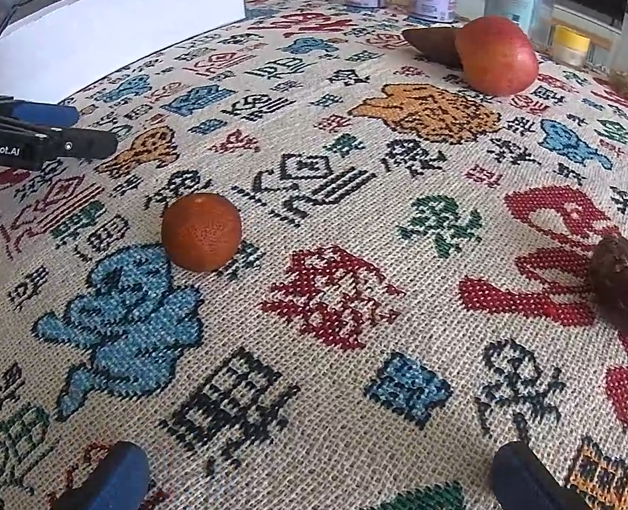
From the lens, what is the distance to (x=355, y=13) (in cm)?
50.0

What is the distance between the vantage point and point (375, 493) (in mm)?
98

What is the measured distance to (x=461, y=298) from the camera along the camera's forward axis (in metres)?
0.146

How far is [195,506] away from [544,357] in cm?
12.6

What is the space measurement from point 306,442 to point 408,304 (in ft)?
0.205

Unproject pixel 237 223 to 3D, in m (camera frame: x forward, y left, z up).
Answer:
(0.155, 0.029, 0.013)

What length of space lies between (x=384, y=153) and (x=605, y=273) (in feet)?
0.431

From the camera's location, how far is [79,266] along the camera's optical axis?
0.167 metres

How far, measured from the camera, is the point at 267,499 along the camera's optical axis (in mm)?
97

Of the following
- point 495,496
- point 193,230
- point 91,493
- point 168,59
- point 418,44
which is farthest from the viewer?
point 168,59

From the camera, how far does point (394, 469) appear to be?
3.97 inches

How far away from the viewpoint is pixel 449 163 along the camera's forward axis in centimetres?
21.3

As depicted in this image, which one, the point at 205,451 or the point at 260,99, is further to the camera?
the point at 260,99

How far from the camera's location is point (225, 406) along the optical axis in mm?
118

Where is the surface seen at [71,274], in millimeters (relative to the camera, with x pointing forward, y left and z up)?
(164, 111, -5)

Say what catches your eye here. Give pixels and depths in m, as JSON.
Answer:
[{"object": "small orange fruit", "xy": [200, 233], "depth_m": 0.144}, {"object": "patterned tablecloth", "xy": [345, 335], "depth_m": 0.136}, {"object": "large red-orange fruit", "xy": [497, 55], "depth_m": 0.251}, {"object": "brown sweet potato", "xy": [429, 45], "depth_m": 0.332}]

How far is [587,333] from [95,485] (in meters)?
0.171

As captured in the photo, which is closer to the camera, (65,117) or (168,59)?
(65,117)
